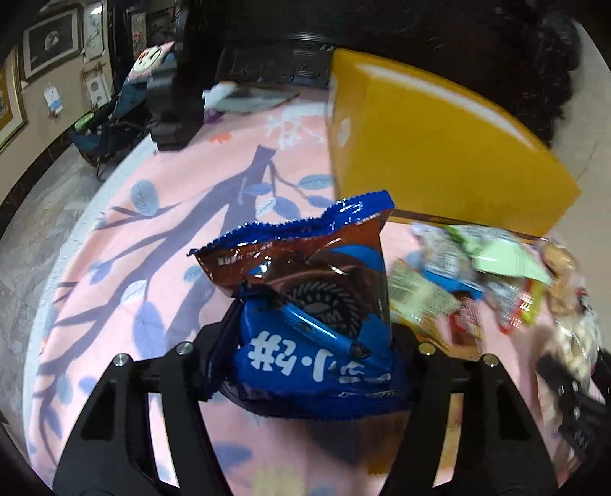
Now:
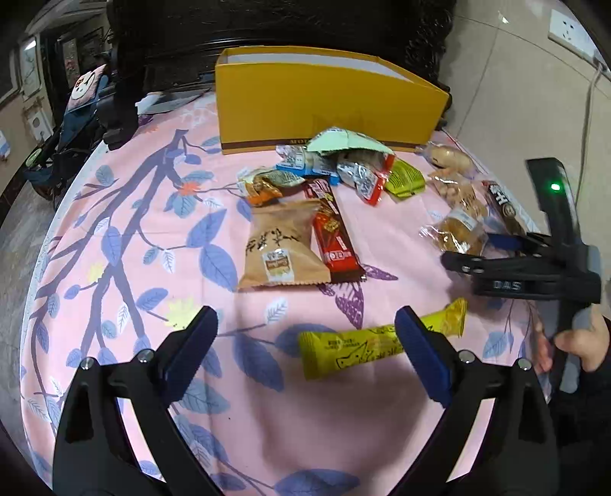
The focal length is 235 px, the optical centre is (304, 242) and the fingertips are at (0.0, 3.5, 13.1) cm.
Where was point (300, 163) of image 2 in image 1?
[452, 271]
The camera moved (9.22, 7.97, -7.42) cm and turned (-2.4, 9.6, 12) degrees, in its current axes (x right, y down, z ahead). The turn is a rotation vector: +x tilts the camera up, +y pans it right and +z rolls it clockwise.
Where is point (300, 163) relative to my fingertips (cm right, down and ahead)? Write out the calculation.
Same point in image 1: (452, 271)
Lens distortion: too large to triangulate
Depth ≈ 24.4 cm
Right of the camera ≈ -0.5 cm
Down from the camera ≈ -8.5 cm
Offset = (right, down, depth) − fingertips = (-0.5, -8.5, 24.4) − (0.0, 3.5, 13.1) = (-0.5, -12.0, 11.3) cm
Between the fingers? no
